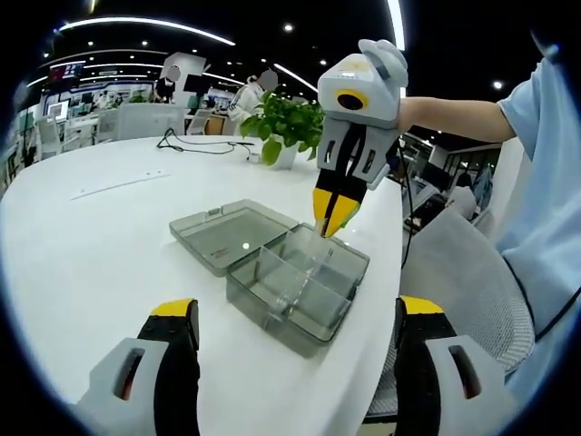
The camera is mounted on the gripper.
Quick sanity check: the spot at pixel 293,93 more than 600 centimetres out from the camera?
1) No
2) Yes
1
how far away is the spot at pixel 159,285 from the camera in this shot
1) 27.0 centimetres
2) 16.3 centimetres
2
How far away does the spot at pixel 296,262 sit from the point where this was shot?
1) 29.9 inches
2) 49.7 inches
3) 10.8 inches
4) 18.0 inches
3
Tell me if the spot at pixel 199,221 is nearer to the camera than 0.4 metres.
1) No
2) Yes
2
